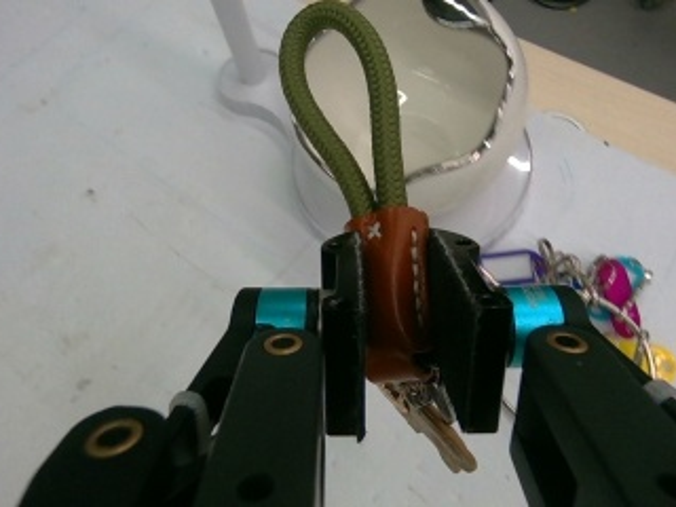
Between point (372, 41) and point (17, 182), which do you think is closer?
point (372, 41)

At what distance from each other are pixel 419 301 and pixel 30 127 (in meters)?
0.41

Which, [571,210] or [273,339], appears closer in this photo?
[273,339]

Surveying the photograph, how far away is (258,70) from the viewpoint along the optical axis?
1.152 feet

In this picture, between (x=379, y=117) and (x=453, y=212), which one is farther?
(x=453, y=212)

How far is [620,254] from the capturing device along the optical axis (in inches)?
11.28

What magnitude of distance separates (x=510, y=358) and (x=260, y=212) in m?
0.27

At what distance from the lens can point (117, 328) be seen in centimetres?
30.4

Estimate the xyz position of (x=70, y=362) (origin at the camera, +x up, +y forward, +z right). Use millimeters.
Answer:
(-70, 298, -172)

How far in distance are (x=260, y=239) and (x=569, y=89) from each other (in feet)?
0.90

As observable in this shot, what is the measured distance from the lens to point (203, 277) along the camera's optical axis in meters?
0.31

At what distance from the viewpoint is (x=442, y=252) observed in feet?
0.31

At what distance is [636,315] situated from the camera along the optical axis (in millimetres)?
263

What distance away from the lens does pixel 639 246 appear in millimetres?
287

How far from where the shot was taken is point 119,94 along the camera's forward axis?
1.282 ft

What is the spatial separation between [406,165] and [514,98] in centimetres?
10.2

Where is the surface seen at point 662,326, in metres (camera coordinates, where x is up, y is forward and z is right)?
(-0.043, 0.266, 0.193)

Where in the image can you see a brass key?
(436, 427)
